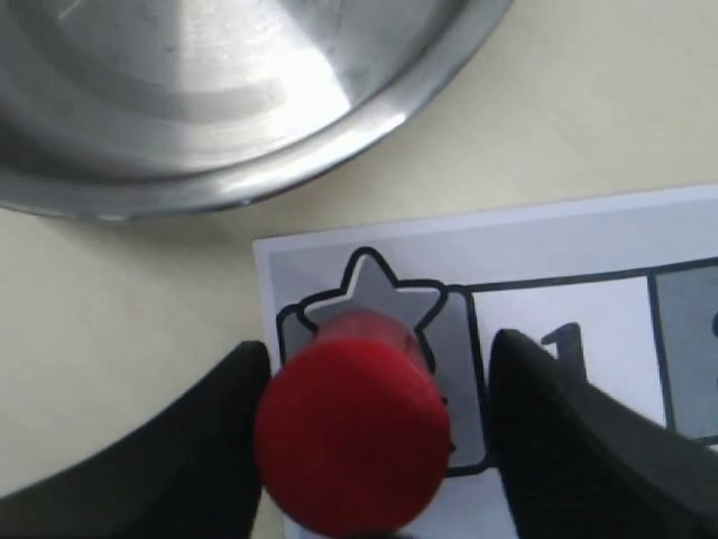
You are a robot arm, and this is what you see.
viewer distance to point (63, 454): 152 mm
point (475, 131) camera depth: 150 mm
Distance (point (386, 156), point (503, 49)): 42 mm
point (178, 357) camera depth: 151 mm
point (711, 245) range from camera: 147 mm
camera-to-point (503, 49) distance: 150 mm
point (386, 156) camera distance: 150 mm
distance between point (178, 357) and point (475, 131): 101 mm
